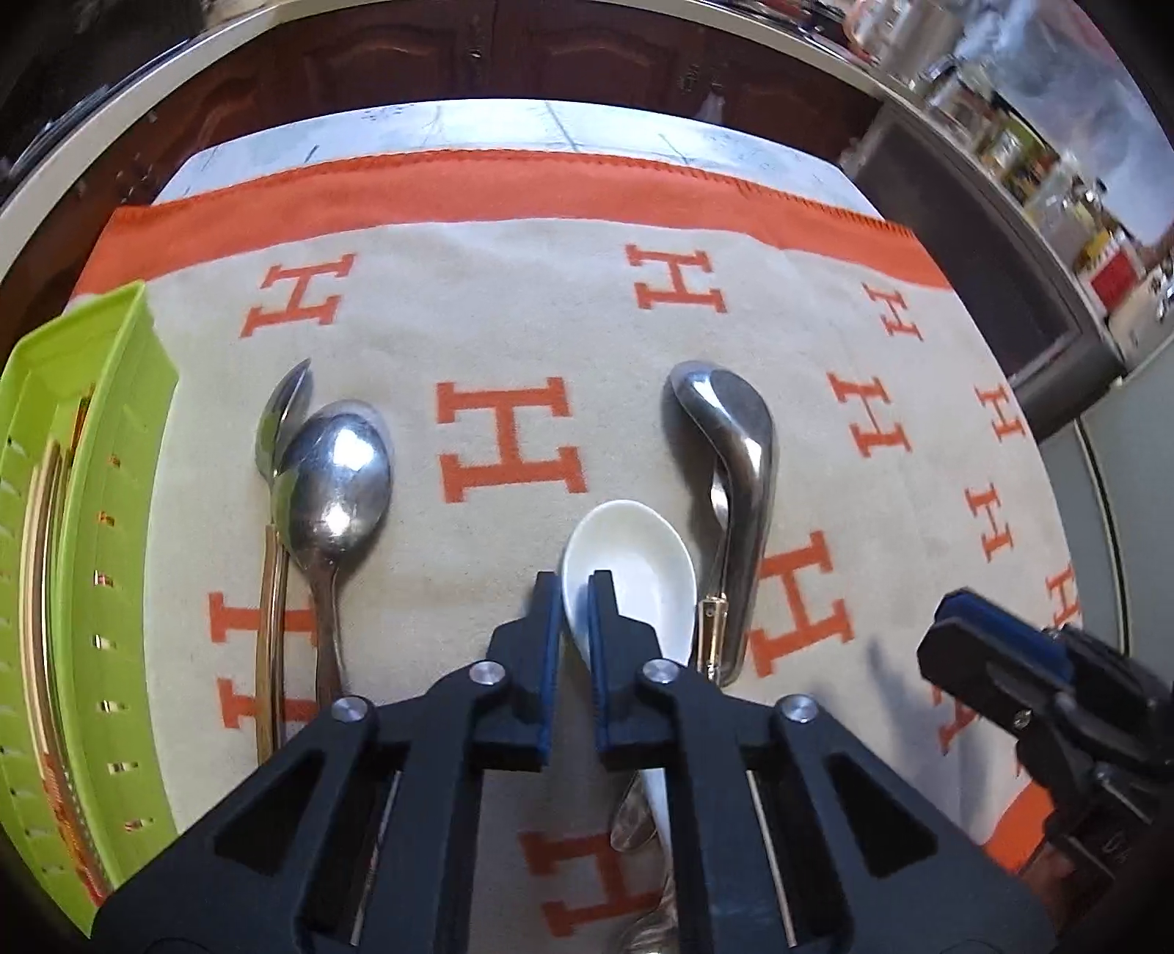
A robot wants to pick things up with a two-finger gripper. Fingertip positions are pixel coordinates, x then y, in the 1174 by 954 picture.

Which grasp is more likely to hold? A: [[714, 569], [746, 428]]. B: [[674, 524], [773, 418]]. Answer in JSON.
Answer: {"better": "B", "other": "too_narrow"}

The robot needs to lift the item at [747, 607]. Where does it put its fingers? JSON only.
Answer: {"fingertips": [[671, 501], [787, 499]]}

